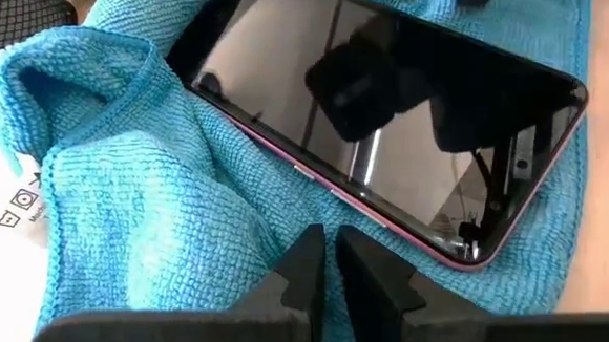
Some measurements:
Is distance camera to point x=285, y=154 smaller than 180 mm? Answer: Yes
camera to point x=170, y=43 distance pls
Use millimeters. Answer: About 146 mm
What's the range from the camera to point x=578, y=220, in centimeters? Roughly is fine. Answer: About 11 cm
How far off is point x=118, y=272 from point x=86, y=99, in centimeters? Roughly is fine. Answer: About 6 cm
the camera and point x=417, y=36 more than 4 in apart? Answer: Yes
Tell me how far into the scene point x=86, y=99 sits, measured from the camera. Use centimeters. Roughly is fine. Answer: About 12 cm
